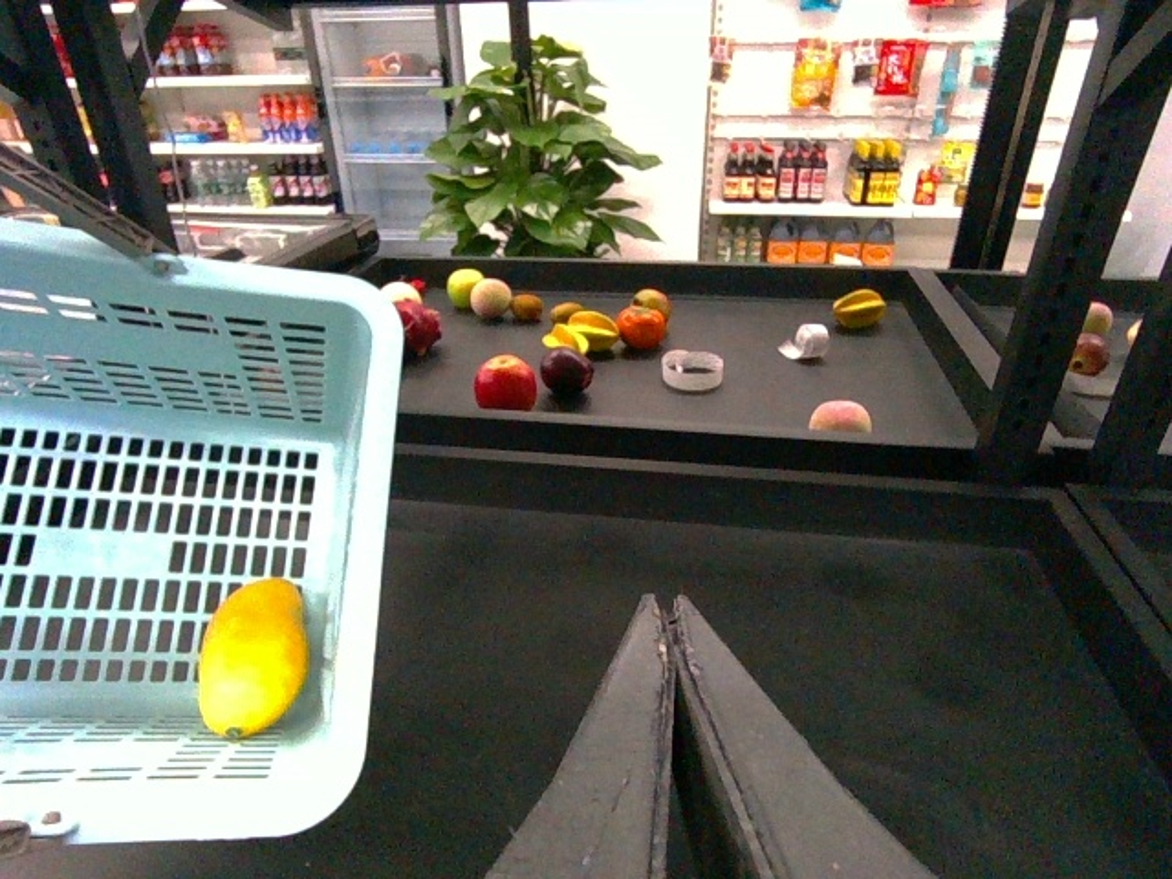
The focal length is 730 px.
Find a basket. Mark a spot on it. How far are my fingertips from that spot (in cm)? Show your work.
Where the fingertips would meet: pixel (644, 612), depth ≈ 10.0 cm
Basket: pixel (185, 460), depth ≈ 53.1 cm
Forward = object depth − fingertip depth = 53.1 − 10.0 = 43.1 cm
Right of the fingertips ≈ -30.2 cm
Down from the fingertips ≈ -1.4 cm
Straight-line distance = √(forward² + right² + down²) = √(43.1² + (-30.2)² + (-1.4)²) = 52.6 cm
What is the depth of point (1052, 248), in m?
0.68
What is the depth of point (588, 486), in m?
0.85
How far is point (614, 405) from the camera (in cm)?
112.1
